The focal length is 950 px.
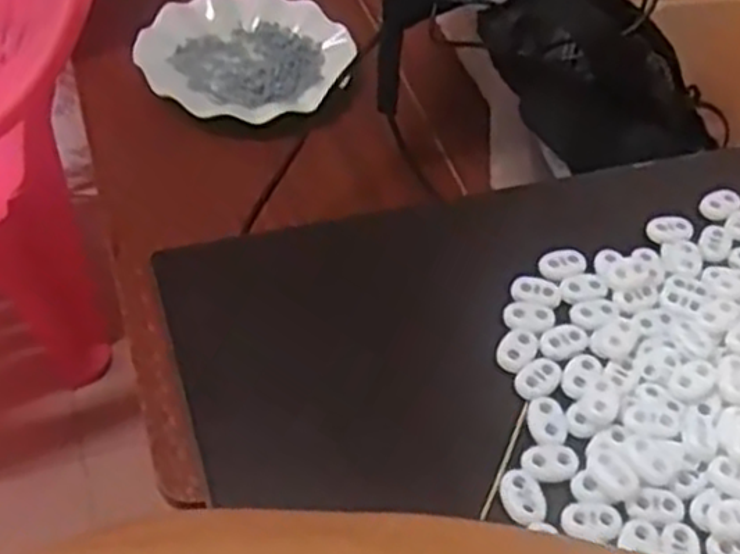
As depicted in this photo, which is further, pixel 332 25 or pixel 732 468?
pixel 332 25

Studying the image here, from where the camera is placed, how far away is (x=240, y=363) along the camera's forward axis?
1.367 feet

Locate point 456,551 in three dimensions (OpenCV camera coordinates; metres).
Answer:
(0.021, 0.069, 0.236)

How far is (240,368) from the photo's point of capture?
41.6cm

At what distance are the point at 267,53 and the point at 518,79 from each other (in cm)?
34.2

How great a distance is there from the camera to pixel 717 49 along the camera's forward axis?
2.785 ft

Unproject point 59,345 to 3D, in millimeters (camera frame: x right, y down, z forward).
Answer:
(-469, 103, 1440)

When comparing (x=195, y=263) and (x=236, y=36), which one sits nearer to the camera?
(x=195, y=263)

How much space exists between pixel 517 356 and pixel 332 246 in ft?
0.318

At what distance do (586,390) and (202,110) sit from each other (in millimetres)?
500

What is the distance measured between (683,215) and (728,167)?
53 millimetres

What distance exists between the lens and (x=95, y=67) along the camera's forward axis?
84.6cm

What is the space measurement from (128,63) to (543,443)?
0.594 metres

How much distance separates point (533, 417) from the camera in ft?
1.267

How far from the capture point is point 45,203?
1.159 meters

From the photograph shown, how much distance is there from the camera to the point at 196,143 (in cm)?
79.5

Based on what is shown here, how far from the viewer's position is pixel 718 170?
498 millimetres

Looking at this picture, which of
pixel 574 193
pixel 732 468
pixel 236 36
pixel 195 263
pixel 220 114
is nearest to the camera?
pixel 732 468

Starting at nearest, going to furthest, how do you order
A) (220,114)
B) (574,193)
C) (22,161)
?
(574,193) < (220,114) < (22,161)

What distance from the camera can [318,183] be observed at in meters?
0.809

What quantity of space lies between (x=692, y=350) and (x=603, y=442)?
0.064 m

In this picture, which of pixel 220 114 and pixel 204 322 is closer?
pixel 204 322

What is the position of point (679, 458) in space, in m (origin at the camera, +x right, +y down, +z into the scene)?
(0.121, 0.071, 0.370)
